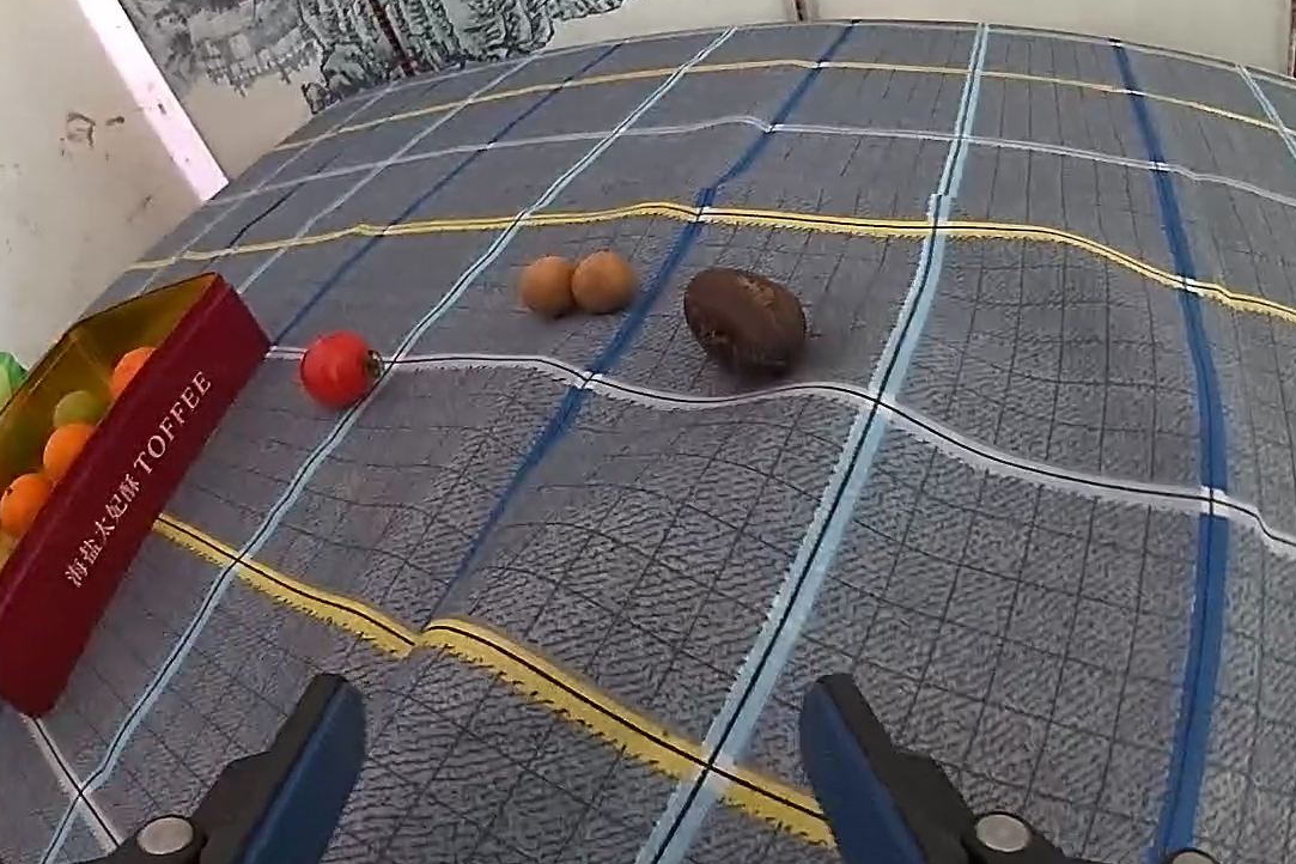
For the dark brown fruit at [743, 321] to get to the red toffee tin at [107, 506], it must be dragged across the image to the left.
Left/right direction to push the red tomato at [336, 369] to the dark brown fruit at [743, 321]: right.
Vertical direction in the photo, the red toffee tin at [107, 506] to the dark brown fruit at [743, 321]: up.
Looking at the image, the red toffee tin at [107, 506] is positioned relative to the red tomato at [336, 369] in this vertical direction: down.
